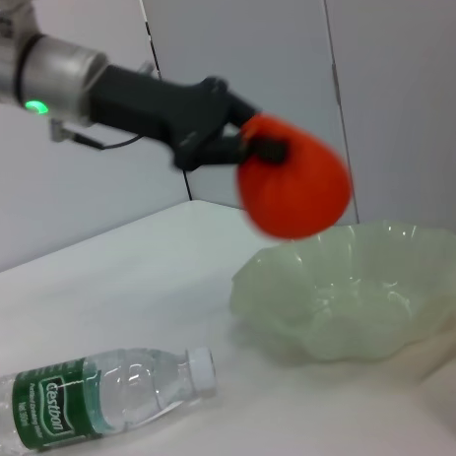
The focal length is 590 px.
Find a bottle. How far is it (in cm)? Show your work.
Position in the image: (41, 409)
Opposite edges: (88, 357), (106, 434)
Apparent size = sqrt((106 - 88)^2 + (434 - 357)^2) = 79 px
Real size: about 5.9 cm
Distance = focal length * real size / apparent size = 590 * 5.9 / 79 = 44.1 cm
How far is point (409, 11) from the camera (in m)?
0.581
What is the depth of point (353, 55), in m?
0.657
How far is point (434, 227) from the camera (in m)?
0.657
